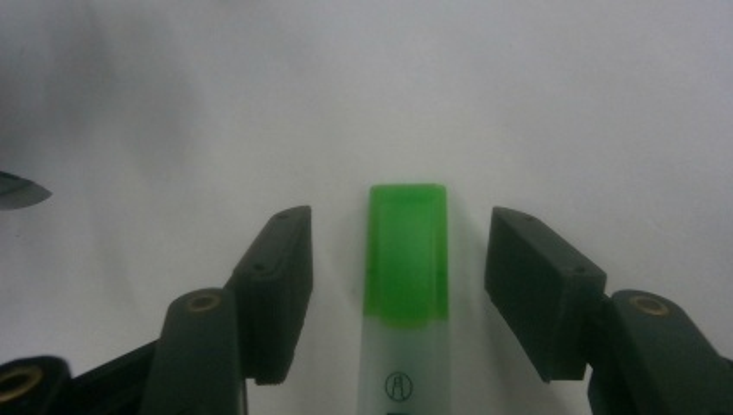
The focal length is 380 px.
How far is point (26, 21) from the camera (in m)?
0.190
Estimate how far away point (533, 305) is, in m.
0.076
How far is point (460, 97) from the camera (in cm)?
13.8
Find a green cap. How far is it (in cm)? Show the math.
Position in the image: (405, 293)
Endpoints: (406, 185), (406, 325)
Size in the image = 325 - 185 = 140 px
Real size ≈ 4.2 cm
Distance = focal length × real size / size in the image = 380 × 4.2 / 140 = 11.4 cm
